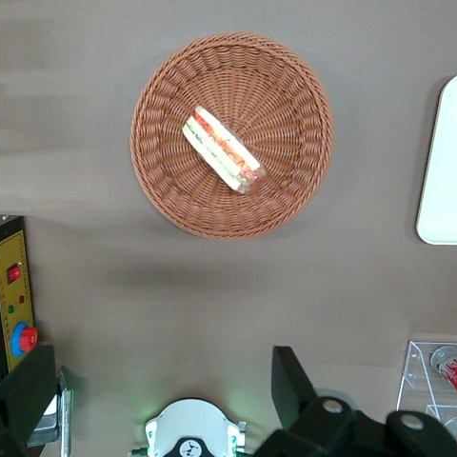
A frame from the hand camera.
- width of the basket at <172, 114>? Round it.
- about 29 cm
